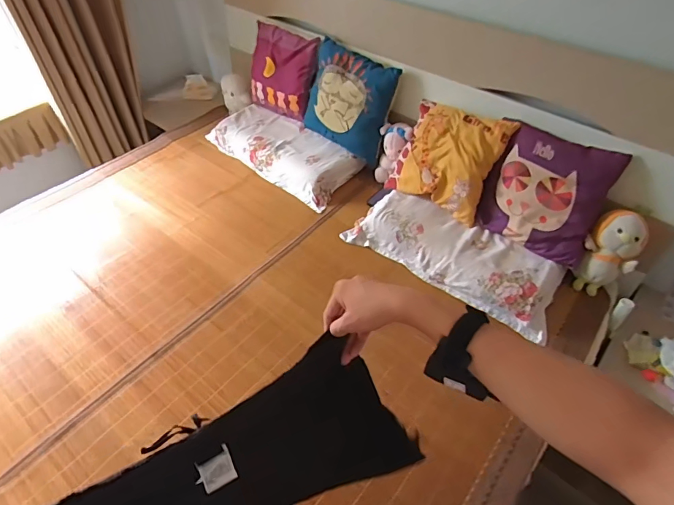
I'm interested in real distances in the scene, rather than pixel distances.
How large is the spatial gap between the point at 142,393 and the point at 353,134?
43.13 inches

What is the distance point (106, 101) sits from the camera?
6.444 feet

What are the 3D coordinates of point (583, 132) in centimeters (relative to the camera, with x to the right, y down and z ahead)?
(70.6, -34.4, 123.9)

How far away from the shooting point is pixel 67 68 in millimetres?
1811

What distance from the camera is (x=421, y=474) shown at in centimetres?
95.3

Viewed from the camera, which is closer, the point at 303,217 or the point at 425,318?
the point at 425,318

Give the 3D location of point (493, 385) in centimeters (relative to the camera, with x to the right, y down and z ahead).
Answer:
(14.7, 12.6, 40.9)

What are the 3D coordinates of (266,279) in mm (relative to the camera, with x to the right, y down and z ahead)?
(-216, 81, 1319)

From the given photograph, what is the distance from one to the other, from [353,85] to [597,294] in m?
1.035

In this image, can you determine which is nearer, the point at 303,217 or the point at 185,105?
the point at 303,217

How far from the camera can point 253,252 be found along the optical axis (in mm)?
1410

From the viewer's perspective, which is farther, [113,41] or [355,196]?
[113,41]

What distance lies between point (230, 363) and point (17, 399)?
51.3 centimetres

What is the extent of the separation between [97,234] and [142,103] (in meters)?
0.990

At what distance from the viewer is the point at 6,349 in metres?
1.155

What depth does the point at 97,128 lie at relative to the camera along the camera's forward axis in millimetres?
1990

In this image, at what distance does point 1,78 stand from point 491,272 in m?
2.366

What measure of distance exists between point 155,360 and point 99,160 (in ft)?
4.378

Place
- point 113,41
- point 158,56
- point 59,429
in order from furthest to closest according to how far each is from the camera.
point 158,56, point 113,41, point 59,429

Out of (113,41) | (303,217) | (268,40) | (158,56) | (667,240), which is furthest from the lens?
(158,56)

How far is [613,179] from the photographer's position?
120.8cm

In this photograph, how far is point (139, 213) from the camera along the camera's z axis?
5.012 feet

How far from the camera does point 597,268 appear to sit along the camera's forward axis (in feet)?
3.926
